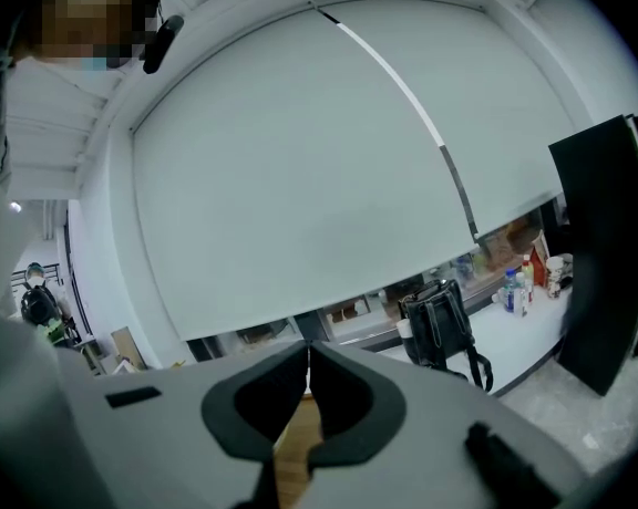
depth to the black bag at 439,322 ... 52.4cm
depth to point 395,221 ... 61.6cm
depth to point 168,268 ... 79.4cm
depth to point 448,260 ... 60.2cm
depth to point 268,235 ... 68.6cm
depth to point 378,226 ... 62.6cm
